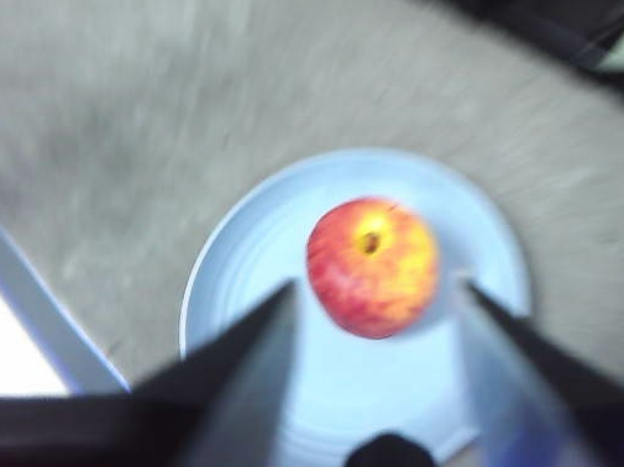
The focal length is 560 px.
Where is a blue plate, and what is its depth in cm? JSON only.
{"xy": [356, 388], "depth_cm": 32.3}
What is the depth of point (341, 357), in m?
0.333
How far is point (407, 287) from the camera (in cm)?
28.1
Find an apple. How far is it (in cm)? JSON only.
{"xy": [370, 250], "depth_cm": 28.8}
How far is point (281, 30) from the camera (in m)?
0.477
